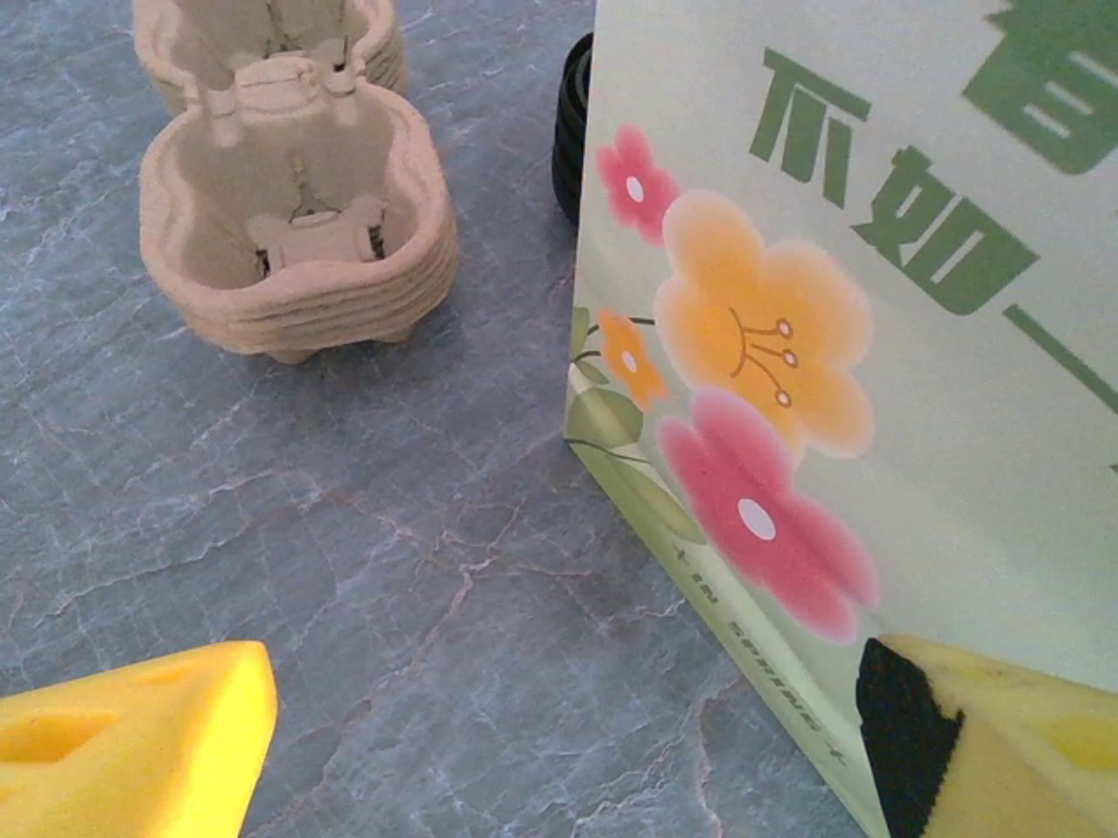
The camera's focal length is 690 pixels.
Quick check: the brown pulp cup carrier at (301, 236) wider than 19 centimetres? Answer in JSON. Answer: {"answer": false}
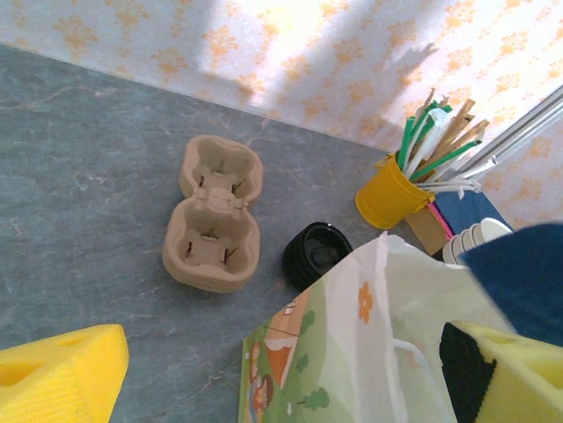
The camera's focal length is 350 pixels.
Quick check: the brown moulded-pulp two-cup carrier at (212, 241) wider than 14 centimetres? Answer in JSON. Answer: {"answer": false}
